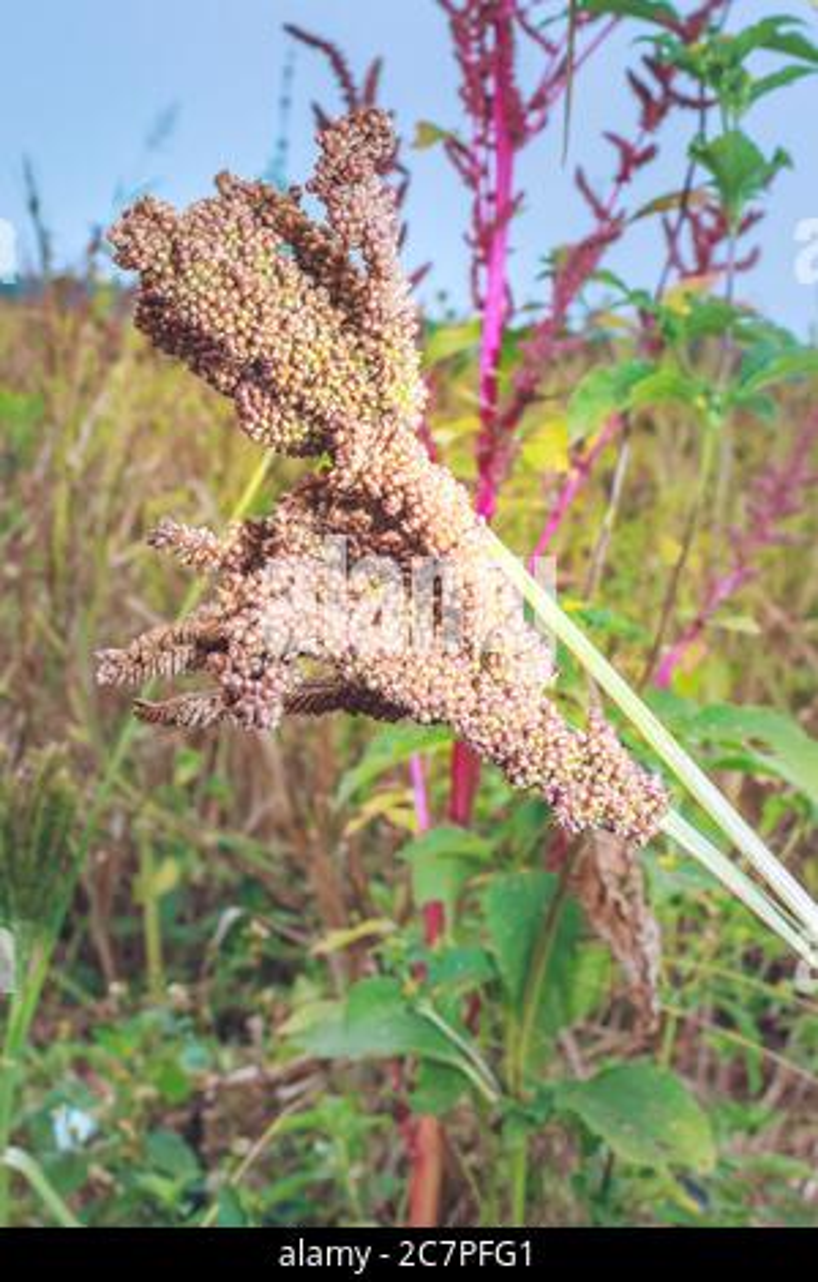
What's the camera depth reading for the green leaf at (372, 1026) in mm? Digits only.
750

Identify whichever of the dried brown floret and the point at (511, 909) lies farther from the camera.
point at (511, 909)

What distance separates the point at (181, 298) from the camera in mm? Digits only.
500

